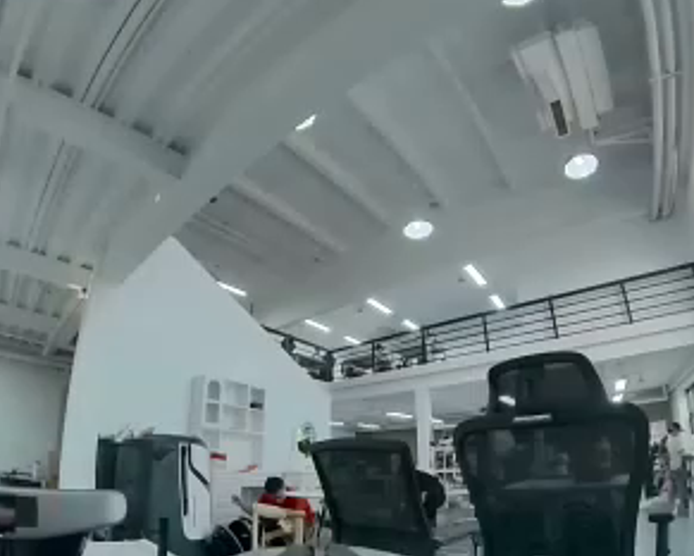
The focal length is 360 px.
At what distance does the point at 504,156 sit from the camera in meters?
5.133

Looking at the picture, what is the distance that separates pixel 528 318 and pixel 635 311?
1.615 meters

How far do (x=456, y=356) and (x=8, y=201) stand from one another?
19.786ft

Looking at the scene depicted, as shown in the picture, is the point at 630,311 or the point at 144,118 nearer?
the point at 144,118

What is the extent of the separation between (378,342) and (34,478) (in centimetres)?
569.6

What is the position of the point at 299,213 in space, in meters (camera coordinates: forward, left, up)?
(5.947, 0.766, 1.064)

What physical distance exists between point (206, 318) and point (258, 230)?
2.297m

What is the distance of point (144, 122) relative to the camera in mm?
1788

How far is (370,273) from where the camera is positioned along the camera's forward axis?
6.618m

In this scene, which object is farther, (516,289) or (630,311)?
(516,289)

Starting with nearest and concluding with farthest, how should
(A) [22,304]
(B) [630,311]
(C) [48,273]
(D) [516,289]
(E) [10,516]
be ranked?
(E) [10,516] < (C) [48,273] < (A) [22,304] < (B) [630,311] < (D) [516,289]

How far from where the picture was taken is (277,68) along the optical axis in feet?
5.067

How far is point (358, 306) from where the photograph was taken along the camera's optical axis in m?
6.790

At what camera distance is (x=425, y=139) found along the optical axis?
4994 millimetres

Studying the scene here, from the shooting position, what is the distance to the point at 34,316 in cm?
353.9

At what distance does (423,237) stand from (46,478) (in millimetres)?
6231

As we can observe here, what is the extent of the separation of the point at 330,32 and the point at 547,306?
5.264m

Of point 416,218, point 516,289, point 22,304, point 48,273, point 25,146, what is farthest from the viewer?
point 416,218

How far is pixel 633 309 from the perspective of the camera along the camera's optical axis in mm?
4584

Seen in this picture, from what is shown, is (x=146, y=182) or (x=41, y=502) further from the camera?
(x=146, y=182)

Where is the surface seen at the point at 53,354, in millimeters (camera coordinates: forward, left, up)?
(3982, 4029, -858)

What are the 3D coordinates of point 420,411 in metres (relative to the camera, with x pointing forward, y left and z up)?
(5.676, -1.272, -2.191)

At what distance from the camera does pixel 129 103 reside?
166.4cm
